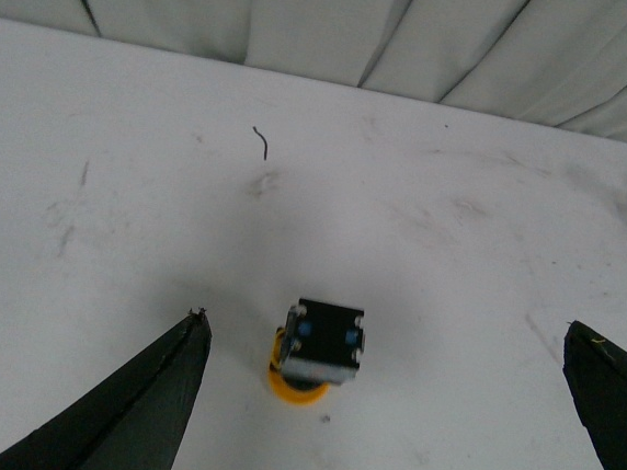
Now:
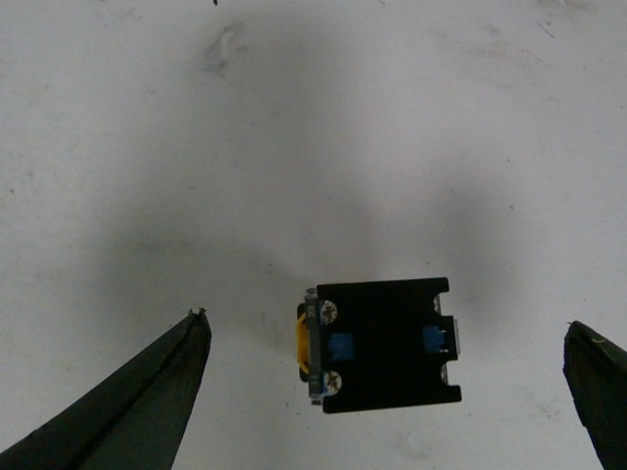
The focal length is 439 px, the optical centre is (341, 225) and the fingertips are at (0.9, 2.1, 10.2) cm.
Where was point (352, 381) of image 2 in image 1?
[306, 347]
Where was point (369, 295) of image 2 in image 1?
[324, 309]
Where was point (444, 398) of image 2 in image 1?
[351, 366]
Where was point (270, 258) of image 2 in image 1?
[259, 310]
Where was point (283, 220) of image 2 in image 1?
[273, 289]
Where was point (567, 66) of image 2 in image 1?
[468, 244]
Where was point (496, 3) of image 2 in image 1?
[431, 199]
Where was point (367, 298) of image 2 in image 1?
[322, 310]
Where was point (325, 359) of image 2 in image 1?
[295, 333]
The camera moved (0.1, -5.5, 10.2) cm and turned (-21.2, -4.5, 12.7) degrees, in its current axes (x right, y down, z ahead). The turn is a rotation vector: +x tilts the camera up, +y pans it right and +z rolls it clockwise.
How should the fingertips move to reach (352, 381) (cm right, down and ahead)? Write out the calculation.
In image 1: (306, 347)
Lens distortion: small
Without the rotation = (306, 347) rotated by (21.2, 4.5, -12.7) degrees = (350, 183)
Shift in y = 183 - 381 = -198 px
Pixels from centre = 183 - 225 = -42 px
Depth = (focal length · move down - pixels from centre · move ahead) / shift = (439 · (-5.5) - (-42) · 10.2) / (-198) = (-2414.5 - (-428.4)) / (-198) = -1986.1 / (-198) = 10.0 cm
Right of the camera = (x - centre x) · depth / focal length = (352 - 341) · 10.0 / 439 = 0.3 cm
Down from the camera = (y - centre y) · depth / focal length = (381 - 225) · 10.0 / 439 = 3.6 cm
From the fingertips = (right, down, depth) - fingertips = (0.3, 3.6, 10.0) - (0.9, 2.1, 10.2) = (-0.6, 1.5, -0.2) cm
Between the fingers? maybe
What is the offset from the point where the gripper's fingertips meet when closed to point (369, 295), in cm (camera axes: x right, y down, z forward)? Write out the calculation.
In image 1: (324, 309)
Lens distortion: small
Without the rotation = (324, 309) rotated by (21.2, 4.5, -12.7) degrees = (359, 144)
Shift in y = 144 - 295 = -151 px
Pixels from centre = 144 - 225 = -81 px
Depth = (focal length · move down - pixels from centre · move ahead) / shift = (439 · (-5.5) - (-81) · 10.2) / (-151) = (-2414.5 - (-826.2)) / (-151) = -1588.3 / (-151) = 10.5 cm
Right of the camera = (x - centre x) · depth / focal length = (369 - 341) · 10.5 / 439 = 0.7 cm
Down from the camera = (y - centre y) · depth / focal length = (295 - 225) · 10.5 / 439 = 1.7 cm
From the fingertips = (right, down, depth) - fingertips = (0.7, 1.7, 10.5) - (0.9, 2.1, 10.2) = (-0.2, -0.4, 0.3) cm
Between the fingers? maybe
